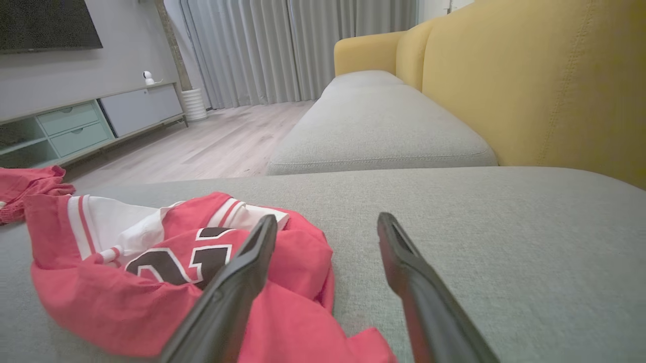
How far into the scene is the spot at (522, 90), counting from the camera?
Approx. 19.2 in
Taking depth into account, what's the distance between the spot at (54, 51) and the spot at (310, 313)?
Approx. 116.0 in
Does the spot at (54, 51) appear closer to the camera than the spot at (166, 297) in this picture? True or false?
False
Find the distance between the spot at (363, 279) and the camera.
Approx. 8.1 in
